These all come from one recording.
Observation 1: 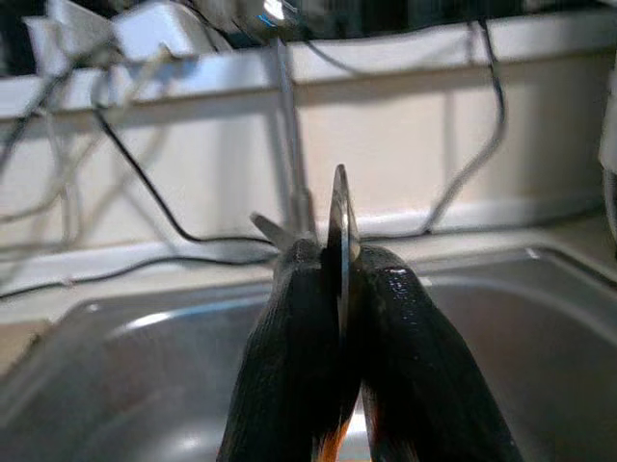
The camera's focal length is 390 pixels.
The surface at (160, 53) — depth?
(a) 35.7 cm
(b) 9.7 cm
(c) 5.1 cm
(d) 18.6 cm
(a)
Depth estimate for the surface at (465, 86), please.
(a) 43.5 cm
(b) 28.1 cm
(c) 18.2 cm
(a)
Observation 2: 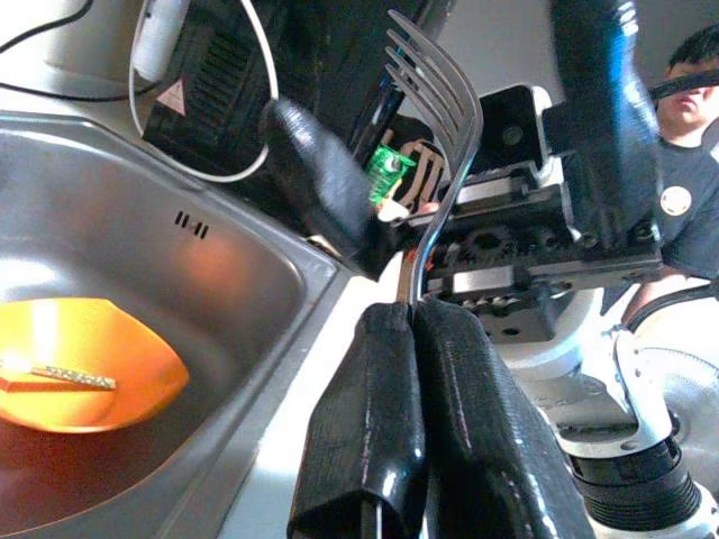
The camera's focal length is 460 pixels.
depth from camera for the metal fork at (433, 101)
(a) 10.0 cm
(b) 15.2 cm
(b)
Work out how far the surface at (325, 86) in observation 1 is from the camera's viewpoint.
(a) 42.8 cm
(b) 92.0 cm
(a)
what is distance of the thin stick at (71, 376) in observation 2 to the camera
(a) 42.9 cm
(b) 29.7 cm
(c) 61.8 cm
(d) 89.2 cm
(a)
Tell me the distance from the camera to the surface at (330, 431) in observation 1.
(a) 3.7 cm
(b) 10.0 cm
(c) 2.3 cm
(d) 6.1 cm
(d)
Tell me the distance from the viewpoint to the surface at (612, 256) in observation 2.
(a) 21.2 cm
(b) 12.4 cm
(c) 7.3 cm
(b)
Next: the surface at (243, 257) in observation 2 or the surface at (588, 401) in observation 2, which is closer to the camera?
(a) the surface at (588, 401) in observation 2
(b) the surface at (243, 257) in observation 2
(a)
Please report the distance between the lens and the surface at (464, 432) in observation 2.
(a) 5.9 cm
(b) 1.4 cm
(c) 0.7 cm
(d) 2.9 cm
(a)
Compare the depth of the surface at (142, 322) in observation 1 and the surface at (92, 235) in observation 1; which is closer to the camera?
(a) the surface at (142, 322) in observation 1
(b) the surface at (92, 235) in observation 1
(a)
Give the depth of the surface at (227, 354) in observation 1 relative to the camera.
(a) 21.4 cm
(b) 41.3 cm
(b)
